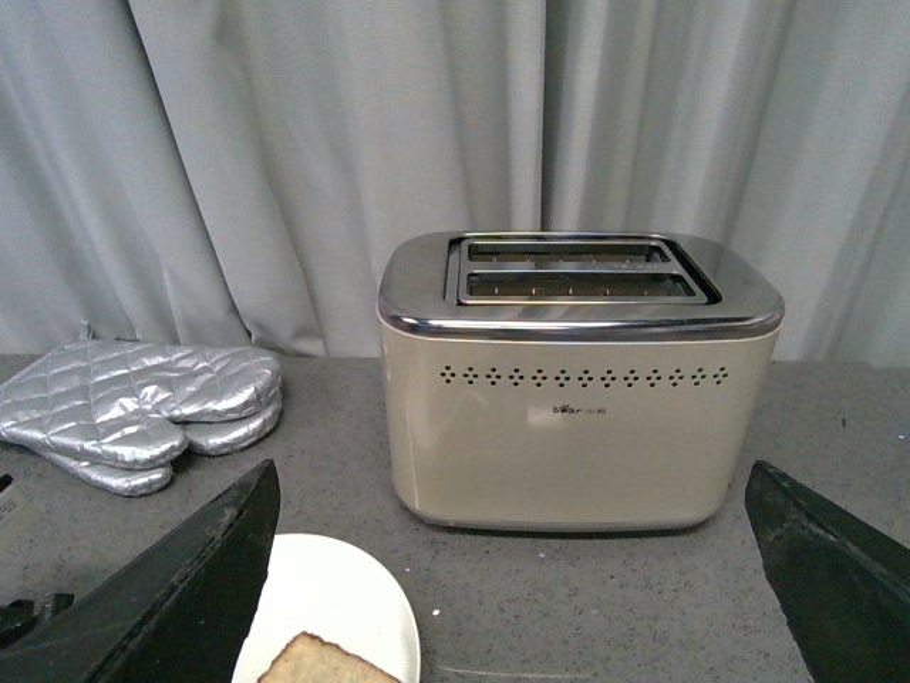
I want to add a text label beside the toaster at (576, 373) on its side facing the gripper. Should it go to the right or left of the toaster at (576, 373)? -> left
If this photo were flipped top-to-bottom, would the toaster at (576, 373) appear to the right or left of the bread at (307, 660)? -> right
